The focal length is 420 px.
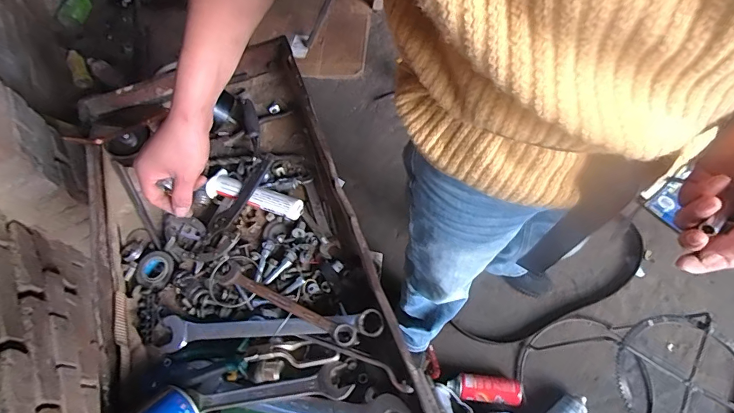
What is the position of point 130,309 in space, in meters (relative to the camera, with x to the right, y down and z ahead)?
(-0.319, 0.139, 0.561)

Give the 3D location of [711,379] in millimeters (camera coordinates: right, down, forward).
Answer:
(929, 468, 1126)

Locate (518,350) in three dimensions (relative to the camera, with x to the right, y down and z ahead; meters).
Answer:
(0.422, 0.403, 1.164)

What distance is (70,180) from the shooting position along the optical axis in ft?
3.100

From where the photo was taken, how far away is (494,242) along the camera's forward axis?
0.580 m

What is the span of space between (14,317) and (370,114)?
115.9 centimetres

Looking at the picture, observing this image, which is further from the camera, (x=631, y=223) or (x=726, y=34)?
(x=631, y=223)

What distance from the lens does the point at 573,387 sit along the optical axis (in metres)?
1.108

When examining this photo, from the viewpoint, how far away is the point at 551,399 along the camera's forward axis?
1086 mm

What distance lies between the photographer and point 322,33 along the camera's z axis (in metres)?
1.733

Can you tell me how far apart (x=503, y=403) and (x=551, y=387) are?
0.151 m

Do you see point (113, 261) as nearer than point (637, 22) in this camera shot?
No

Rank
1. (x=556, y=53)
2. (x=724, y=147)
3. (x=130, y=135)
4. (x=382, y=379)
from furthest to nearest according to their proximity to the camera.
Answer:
1. (x=130, y=135)
2. (x=382, y=379)
3. (x=724, y=147)
4. (x=556, y=53)

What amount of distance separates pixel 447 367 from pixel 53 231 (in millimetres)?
1028

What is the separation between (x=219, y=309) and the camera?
565 millimetres

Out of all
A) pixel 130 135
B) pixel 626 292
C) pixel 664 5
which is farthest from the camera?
pixel 626 292

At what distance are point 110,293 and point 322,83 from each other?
1.227 m

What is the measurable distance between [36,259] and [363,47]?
52.04 inches

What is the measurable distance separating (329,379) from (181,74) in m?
0.376

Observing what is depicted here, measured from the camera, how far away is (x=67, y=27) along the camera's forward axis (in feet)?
5.313

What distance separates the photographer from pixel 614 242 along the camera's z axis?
4.223 ft

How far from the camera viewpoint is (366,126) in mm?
1522

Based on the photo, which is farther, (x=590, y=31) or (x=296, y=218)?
(x=296, y=218)
